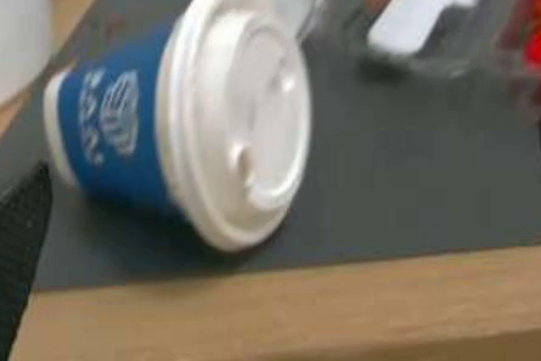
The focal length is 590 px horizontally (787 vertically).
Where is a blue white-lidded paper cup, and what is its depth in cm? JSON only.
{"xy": [189, 120], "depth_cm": 23.4}
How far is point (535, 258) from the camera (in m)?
0.246
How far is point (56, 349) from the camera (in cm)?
24.7
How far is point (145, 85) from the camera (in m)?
0.256
